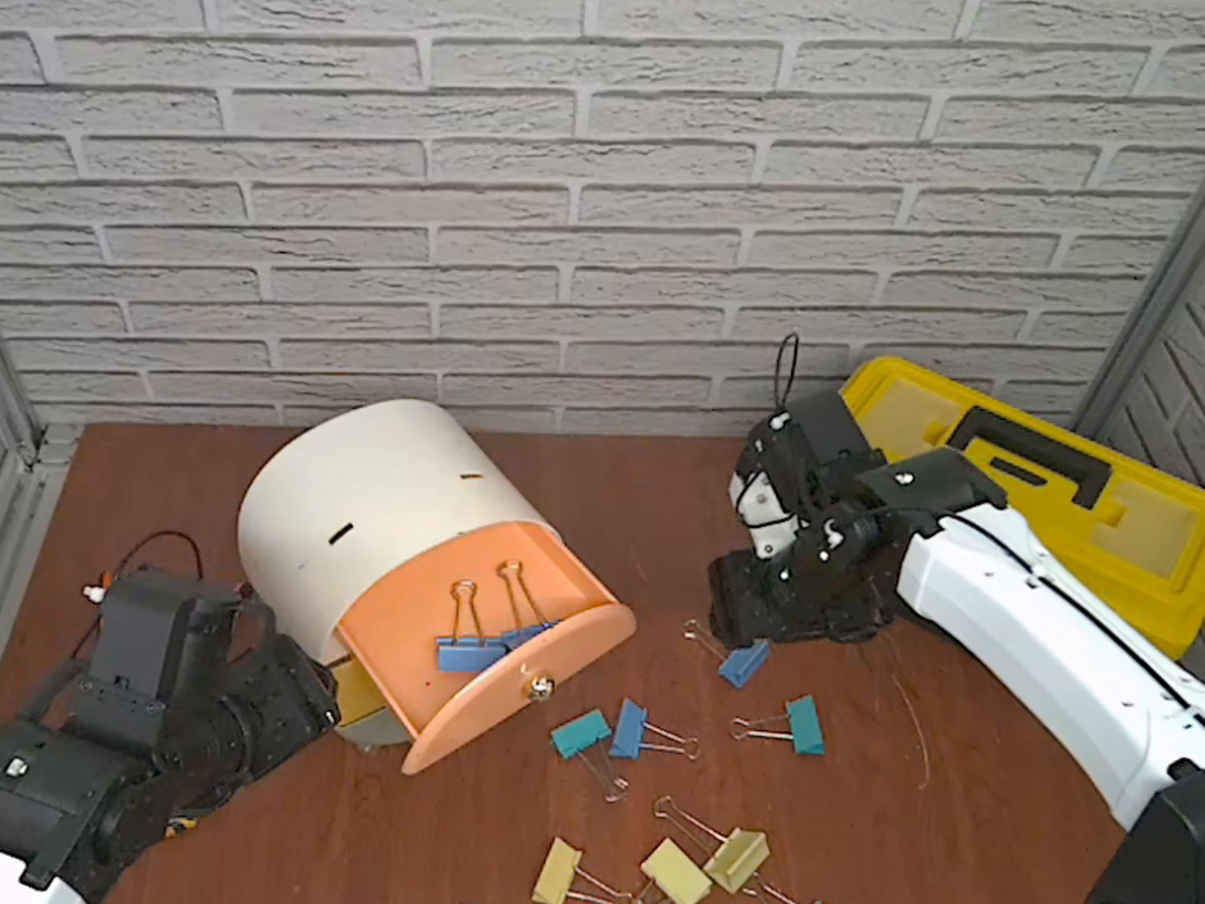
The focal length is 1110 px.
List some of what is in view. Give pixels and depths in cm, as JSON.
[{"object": "orange top drawer", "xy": [396, 637], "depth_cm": 84.3}, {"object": "white round drawer cabinet", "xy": [364, 487], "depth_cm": 90.3}]
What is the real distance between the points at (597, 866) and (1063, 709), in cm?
46.7
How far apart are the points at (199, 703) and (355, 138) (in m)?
0.623
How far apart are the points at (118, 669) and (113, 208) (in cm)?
66.0
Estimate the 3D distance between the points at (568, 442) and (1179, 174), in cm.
63.4
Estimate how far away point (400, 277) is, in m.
1.111
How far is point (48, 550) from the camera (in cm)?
113.5
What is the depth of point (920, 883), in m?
0.916
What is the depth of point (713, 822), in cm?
93.9
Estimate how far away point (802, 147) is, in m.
1.003
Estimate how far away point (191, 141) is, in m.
1.004
